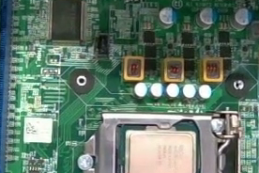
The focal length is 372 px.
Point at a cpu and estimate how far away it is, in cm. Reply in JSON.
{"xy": [163, 165], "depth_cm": 17.0}
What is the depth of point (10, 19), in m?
0.176
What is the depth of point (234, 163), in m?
0.173
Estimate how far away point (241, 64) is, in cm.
17.9
